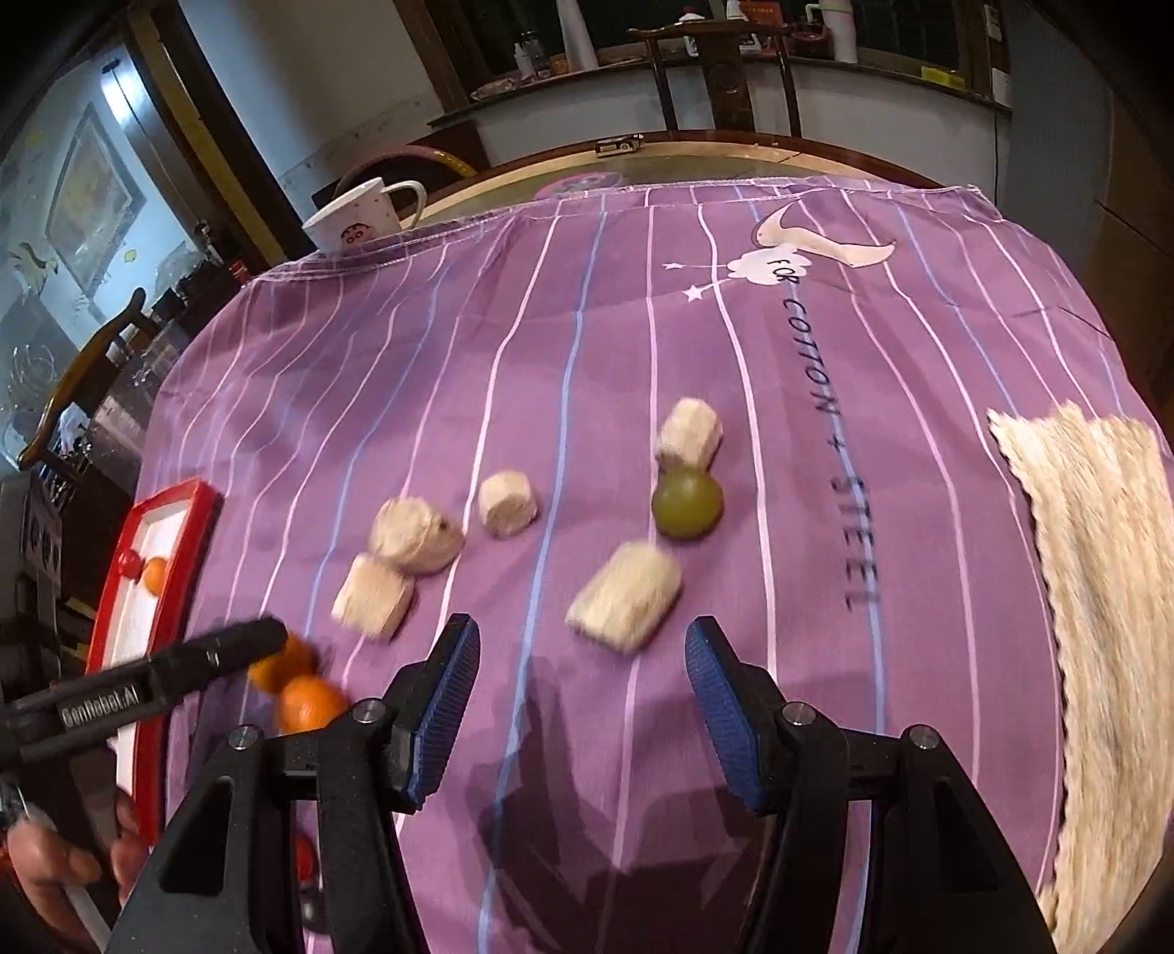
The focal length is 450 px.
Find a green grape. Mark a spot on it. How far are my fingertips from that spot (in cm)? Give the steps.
Where the fingertips would meet: at (583, 630), depth ≈ 12.9 cm
Green grape: at (687, 498), depth ≈ 15.9 cm
Ahead = object depth - fingertip depth = 15.9 - 12.9 = 3.0 cm
Right of the fingertips ≈ 3.7 cm
Down from the fingertips ≈ -3.9 cm
Distance = √(ahead² + right² + down²) = √(3.0² + 3.7² + (-3.9)²) = 6.2 cm
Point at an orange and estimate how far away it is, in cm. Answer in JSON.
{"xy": [275, 671], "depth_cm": 16.0}
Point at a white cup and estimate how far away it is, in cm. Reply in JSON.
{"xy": [360, 213], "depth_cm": 34.7}
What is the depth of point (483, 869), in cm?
12.0
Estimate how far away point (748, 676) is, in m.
0.084
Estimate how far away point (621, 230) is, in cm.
31.4
